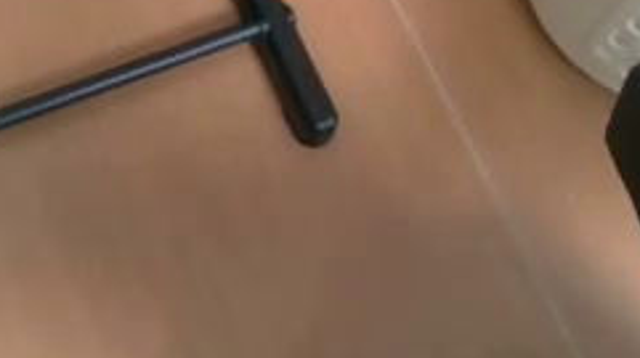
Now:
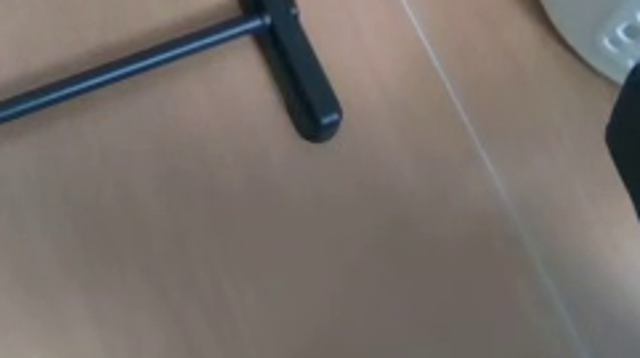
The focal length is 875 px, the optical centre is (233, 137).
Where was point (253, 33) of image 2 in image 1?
[251, 40]
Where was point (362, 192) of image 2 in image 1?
[358, 196]
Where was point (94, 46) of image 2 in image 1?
[94, 52]
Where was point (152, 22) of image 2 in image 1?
[152, 29]
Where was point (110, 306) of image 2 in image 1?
[109, 308]
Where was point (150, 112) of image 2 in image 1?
[149, 118]
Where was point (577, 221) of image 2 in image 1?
[569, 225]
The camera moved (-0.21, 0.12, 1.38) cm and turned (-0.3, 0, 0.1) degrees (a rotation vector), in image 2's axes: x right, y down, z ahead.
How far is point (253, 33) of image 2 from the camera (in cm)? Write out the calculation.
In image 1: (251, 40)
Lens distortion: small
Corrected for the turn = (251, 40) rotated by (0.3, 0, -0.1) degrees = (251, 35)
Parallax in x = 251 − 253 = -2 px, too small to triangulate
Depth ≈ 83.0 cm
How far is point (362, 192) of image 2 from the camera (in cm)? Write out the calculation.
In image 1: (358, 196)
Lens distortion: small
Corrected for the turn = (358, 196) rotated by (0.3, 0, -0.1) degrees = (358, 191)
Parallax in x = 358 − 362 = -4 px, too small to triangulate
Depth ≈ 80.5 cm
